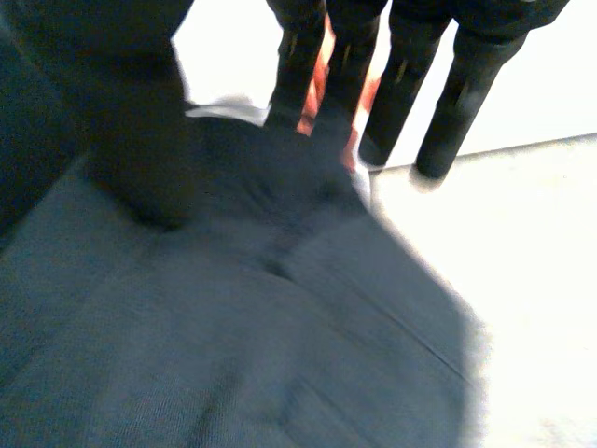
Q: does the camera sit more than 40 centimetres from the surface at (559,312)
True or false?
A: true
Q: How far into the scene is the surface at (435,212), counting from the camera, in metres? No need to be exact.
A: The depth is 0.77 metres.
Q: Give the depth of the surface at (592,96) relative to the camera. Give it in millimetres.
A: Approximately 732 millimetres.
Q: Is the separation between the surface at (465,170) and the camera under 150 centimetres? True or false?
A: true
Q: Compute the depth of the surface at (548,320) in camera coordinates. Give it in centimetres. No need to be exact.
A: 57 centimetres or so.
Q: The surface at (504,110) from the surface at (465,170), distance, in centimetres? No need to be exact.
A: Best guess: 16 centimetres.
